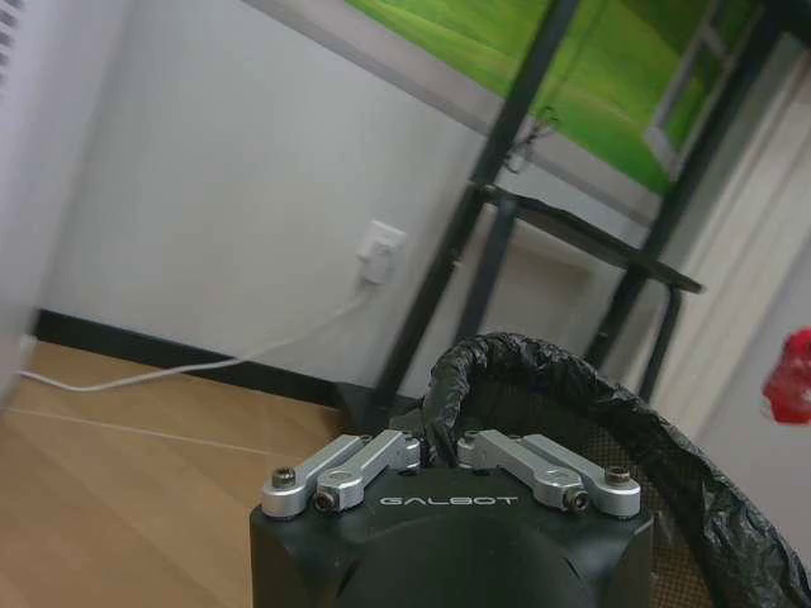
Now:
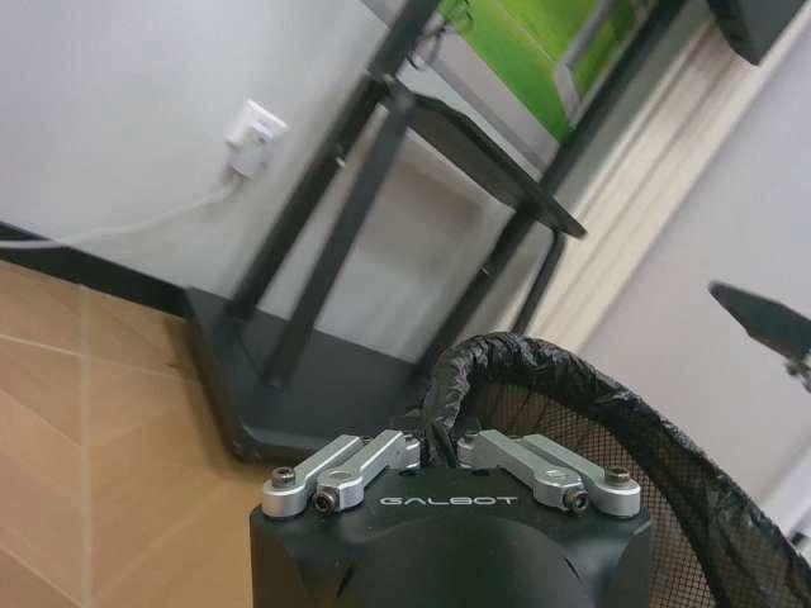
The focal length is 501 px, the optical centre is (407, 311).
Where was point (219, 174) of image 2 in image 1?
[354, 284]
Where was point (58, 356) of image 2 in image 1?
[253, 455]
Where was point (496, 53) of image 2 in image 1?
[584, 134]
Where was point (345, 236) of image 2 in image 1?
[470, 329]
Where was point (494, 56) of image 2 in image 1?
[583, 136]
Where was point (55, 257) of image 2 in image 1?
[239, 371]
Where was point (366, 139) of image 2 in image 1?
[475, 233]
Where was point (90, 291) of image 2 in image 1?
[264, 395]
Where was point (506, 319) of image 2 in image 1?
[632, 377]
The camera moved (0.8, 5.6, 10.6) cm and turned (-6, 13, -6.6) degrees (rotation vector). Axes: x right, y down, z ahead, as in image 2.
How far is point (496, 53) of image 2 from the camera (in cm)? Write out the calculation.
In image 1: (584, 134)
Lens distortion: small
Without the rotation = (584, 134) rotated by (6, -13, 6.6) degrees = (490, 100)
Disparity in y = 100 - 53 = 47 px
Pixels from centre = 100 - 311 = -211 px
Depth = (focal length * move down - pixels from centre * move ahead) / disparity = (501 * 5.6 - (-211) * 10.6) / 47 = (2805.6 - (-2236.6)) / 47 = 5042.2 / 47 = 107.3 cm
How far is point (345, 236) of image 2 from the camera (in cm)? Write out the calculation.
In image 1: (470, 329)
Lens distortion: small
Without the rotation = (470, 329) rotated by (6, -13, 6.6) degrees = (357, 277)
Disparity in y = 277 - 236 = 41 px
Pixels from centre = 277 - 311 = -34 px
Depth = (focal length * move down - pixels from centre * move ahead) / disparity = (501 * 5.6 - (-34) * 10.6) / 41 = (2805.6 - (-360.4)) / 41 = 3166 / 41 = 77.2 cm
